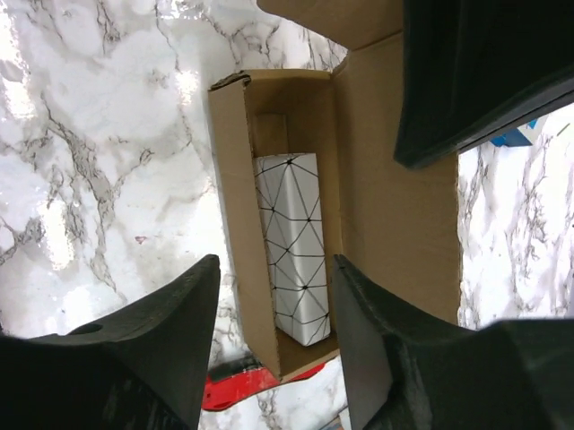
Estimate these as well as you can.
- Is the robot's tool lined up with the box seen at 389,215, allowing 2 inches of error?
- no
- how far do I still have to push forward to be even with the box seen at 389,215
Give it in inches. Reply in plain English.
- The approach depth from the fingertips to the box seen at 389,215 is about 2 inches.
- How far would my fingertips travel in a straight line to get to the red-and-black utility knife seen at 234,381 (inches)? Reply in plain English.
- The gap between the jaw tips and the red-and-black utility knife seen at 234,381 is about 9 inches.
